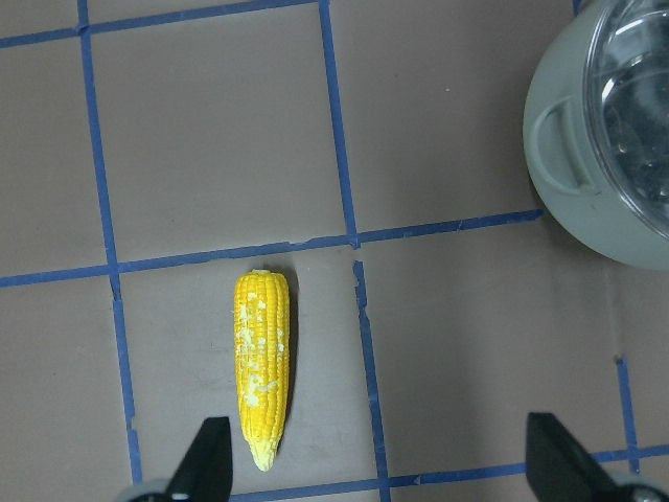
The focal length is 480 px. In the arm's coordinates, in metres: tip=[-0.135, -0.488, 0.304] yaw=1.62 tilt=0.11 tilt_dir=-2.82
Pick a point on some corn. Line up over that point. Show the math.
Corn: at (261, 290)
Going straight down, the gripper lands at: (361, 313)
Gap right in the picture ≈ -0.088 m
Gap up in the picture ≈ 0.027 m
Picture right, in the arm's axes = (cos(yaw), sin(yaw)) = (cos(1.62), sin(1.62)) = (-0.049, 0.999)
Picture up, in the arm's axes = (-sin(yaw), cos(yaw)) = (-0.999, -0.049)
Move = gap right × picture right + gap up × picture up = -0.088 × (-0.049, 0.999) + 0.027 × (-0.999, -0.049) = (-0.023, -0.089) m
Goal = tip + move = (-0.135, -0.488) + (-0.023, -0.089) = (-0.158, -0.577) m
Distance to move = √((-0.023)² + (-0.089)²) = 0.092 m
Lined up to begin with (within 0.02 m)? 0.092 ≥ 0.02, so no
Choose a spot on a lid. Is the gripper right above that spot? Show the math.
Lid: at (628, 58)
Going straight down, the gripper lands at: (361, 313)
Gap right in the picture ≈ 0.229 m
Gap up in the picture ≈ 0.221 m
Picture right, in the arm's axes = (cos(yaw), sin(yaw)) = (cos(1.62), sin(1.62)) = (-0.049, 0.999)
Picture up, in the arm's axes = (-sin(yaw), cos(yaw)) = (-0.999, -0.049)
Move = gap right × picture right + gap up × picture up = 0.229 × (-0.049, 0.999) + 0.221 × (-0.999, -0.049) = (-0.232, 0.218) m
Goal = tip + move = (-0.135, -0.488) + (-0.232, 0.218) = (-0.367, -0.270) m
Distance to move = √((-0.232)² + 0.218²) = 0.318 m
Lined up (within 0.02 m)? 0.318 ≥ 0.02, so no
